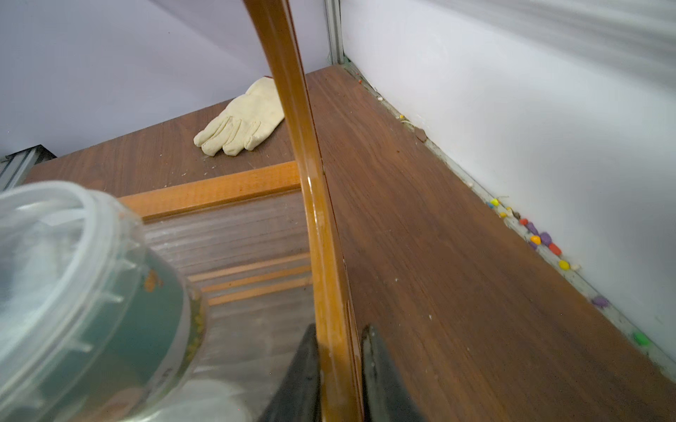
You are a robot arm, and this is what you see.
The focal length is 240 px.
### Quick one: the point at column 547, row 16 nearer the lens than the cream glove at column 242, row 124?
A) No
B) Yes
B

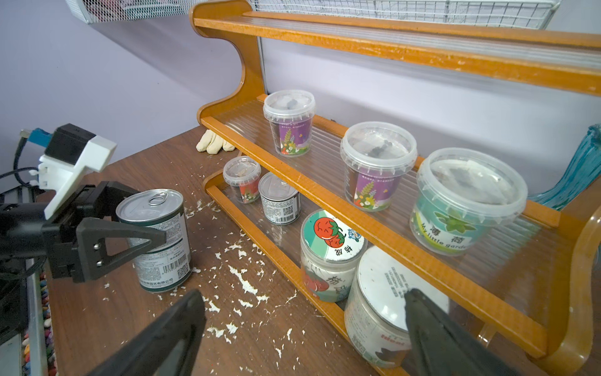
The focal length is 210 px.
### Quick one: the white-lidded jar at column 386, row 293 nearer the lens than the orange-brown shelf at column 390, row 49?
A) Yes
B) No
B

